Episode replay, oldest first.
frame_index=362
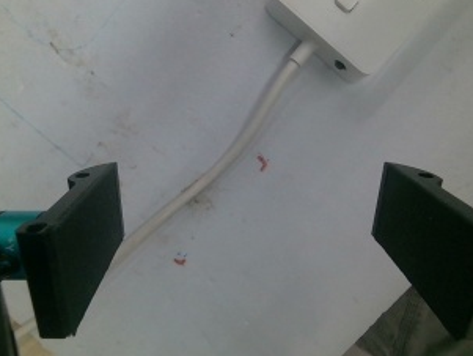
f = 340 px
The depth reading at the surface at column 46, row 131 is 25 cm.
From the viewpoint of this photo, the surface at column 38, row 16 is 24 cm away.
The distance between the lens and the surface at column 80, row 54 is 24 cm.
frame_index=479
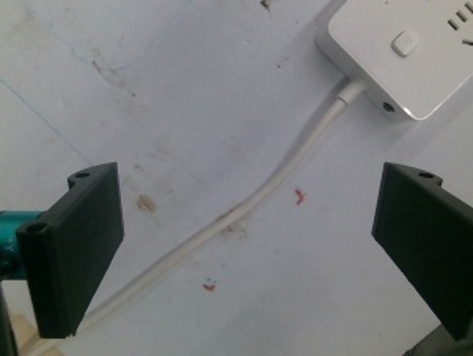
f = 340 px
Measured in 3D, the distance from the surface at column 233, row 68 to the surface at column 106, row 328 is 22 cm.
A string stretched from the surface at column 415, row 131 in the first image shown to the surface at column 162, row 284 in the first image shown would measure 22 cm.
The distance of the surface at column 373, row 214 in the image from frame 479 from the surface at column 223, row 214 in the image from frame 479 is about 11 cm.
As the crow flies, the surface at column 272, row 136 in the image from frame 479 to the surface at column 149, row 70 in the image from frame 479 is 10 cm.
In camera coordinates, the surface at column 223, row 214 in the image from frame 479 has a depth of 25 cm.
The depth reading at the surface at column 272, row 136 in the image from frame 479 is 25 cm.
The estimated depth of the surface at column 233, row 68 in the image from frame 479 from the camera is 24 cm.
